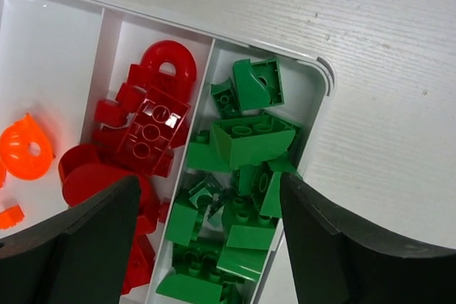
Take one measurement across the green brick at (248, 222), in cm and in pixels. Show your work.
Actual size ≈ 3.3 cm
Opposite edges: (245, 248), (251, 202)
Size in the image = √((251 - 245)² + (248 - 202)²) = 46 px
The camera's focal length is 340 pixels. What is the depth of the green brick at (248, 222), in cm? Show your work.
Distance = focal length · actual size / size in the image = 340 · 3.3 / 46 = 24.4 cm
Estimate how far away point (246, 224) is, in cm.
23.3
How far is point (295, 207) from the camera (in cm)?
11.6
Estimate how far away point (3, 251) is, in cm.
6.9
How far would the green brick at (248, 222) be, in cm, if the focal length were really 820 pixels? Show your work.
Distance = focal length · actual size / size in the image = 820 · 3.3 / 46 = 58.8 cm
